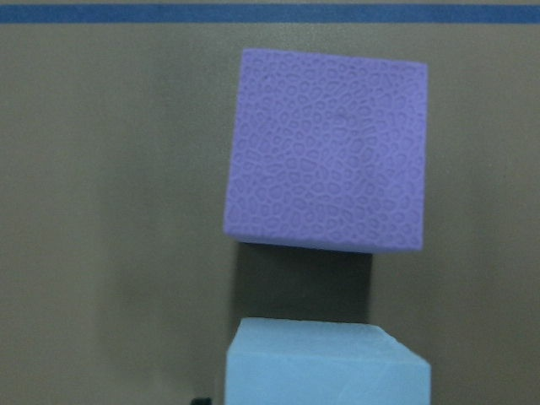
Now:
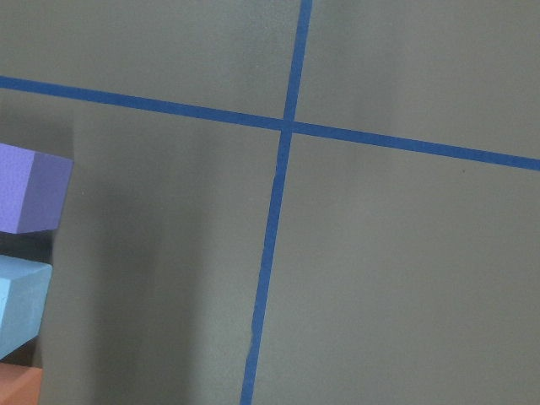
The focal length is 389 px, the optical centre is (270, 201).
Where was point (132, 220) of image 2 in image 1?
[508, 218]
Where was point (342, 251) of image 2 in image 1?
out of view
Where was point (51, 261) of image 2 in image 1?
[372, 319]
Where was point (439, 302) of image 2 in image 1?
out of view
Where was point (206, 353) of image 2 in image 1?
out of view
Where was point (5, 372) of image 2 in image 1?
out of view
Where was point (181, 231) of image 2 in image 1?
out of view
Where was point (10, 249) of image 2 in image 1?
[291, 305]
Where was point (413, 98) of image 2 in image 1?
out of view
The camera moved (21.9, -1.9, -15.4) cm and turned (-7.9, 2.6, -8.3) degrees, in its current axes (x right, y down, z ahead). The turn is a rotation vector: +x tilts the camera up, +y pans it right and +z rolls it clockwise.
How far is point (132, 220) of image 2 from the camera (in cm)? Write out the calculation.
Match in image 1: (508, 218)
Lens distortion: small
With the camera's turn undone = (508, 218) rotated by (7.9, -2.6, 8.3) degrees = (483, 197)
Shift in x = 483 − 132 = 351 px
Pixels from centre = 483 − 270 = 213 px
Depth = (focal length × move right − pixels from centre × move ahead) / shift = (389 × 21.9 − 213 × (-15.4)) / 351 = (8519.1 − (-3280.2)) / 351 = 11799.3 / 351 = 33.6 cm
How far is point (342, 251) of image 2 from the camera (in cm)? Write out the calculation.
Match in image 1: out of view, so can't triangulate
Depth by eye ≈ 34.7 cm
